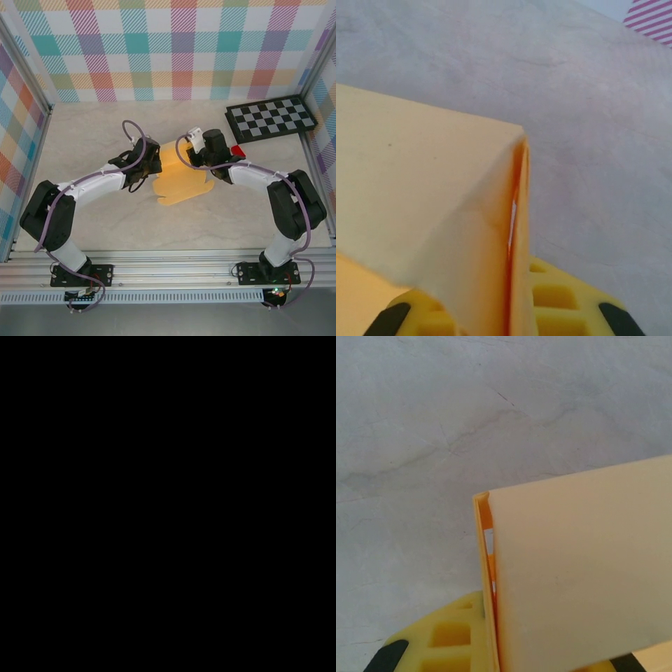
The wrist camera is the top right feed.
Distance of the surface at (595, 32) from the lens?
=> 350 millimetres
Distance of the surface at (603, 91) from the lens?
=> 300 millimetres
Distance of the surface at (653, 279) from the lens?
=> 207 millimetres
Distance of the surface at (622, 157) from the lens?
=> 259 millimetres
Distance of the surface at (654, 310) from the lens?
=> 196 millimetres
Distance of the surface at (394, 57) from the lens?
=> 297 millimetres
